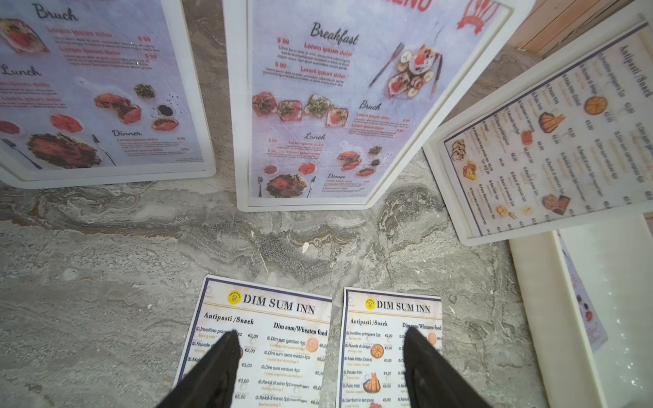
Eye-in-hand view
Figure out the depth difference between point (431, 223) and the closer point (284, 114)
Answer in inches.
6.6 inches behind.
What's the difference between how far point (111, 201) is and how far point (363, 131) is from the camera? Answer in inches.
It's 1.5 inches deeper.
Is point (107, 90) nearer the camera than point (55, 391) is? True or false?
true
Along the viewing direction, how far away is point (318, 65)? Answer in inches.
Somewhere near 5.3 inches.
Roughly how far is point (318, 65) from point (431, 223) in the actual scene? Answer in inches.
That's roughly 10.6 inches.
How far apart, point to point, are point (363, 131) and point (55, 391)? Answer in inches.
They're about 12.4 inches apart.
